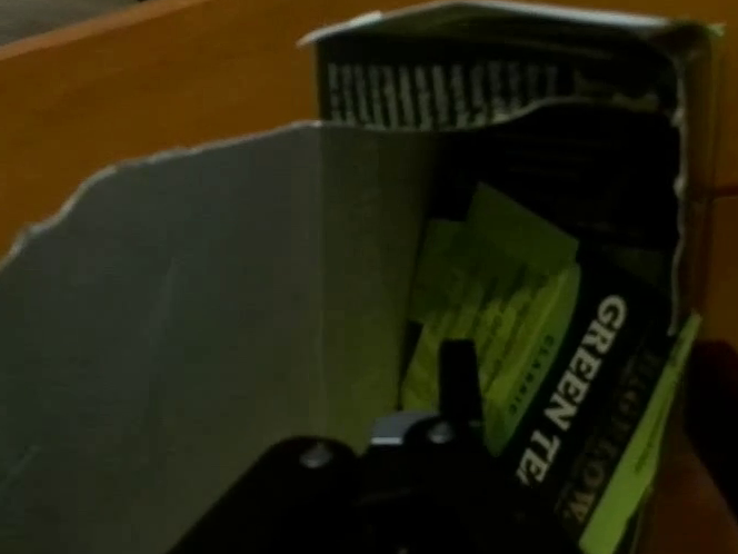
(1) Would the surface at (89, 165) be more than 20 cm from the camera in this shot? Return a boolean.
Solution: true
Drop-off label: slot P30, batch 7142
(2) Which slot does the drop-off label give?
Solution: Slot P30
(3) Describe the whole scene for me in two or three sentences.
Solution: A torn-open cardboard box sits on an orange-brown wooden surface, with its grey inner flap folded out to the left. Inside are green and black tea packets, one of them printed with "GREEN TEA". A dark gripper reaches in from the bottom edge, and the lighting is dim.
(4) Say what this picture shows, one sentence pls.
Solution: A dark gripper is over an opened cardboard box holding green tea packets on a wooden surface.
(5) Now find how far the surface at (75, 75) is from the green sachet at (500, 295).
Solution: ~19.0 cm
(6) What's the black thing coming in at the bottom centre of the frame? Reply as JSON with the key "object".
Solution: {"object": "gripper"}
